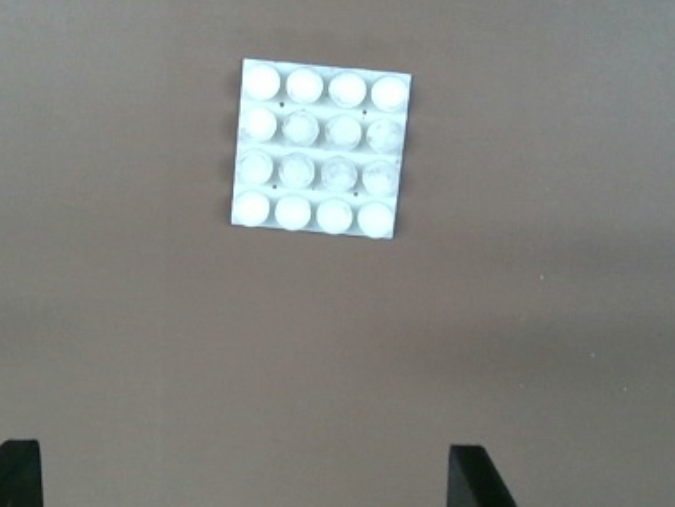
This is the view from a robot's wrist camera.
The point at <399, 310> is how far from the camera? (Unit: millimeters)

566 mm

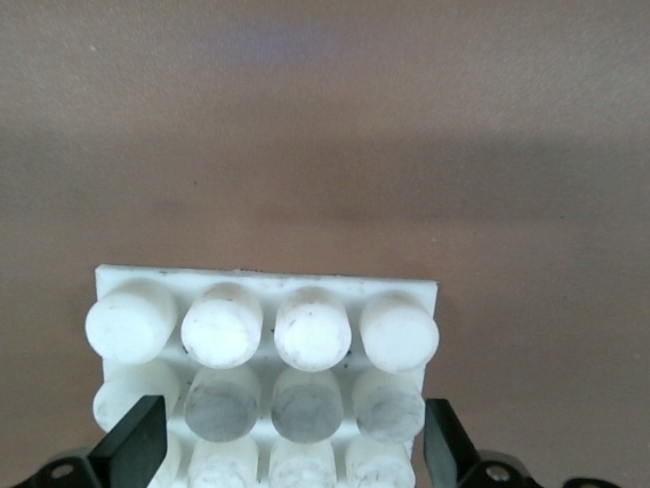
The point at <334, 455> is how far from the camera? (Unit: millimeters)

189 mm

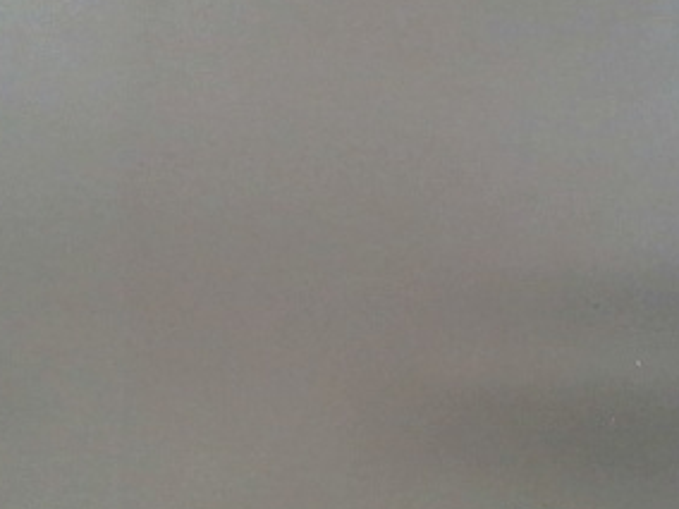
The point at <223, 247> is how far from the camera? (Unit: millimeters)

527 mm

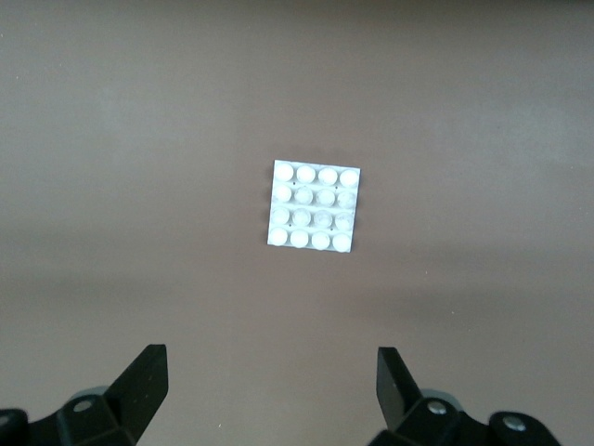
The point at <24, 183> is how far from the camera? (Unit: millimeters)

543 mm

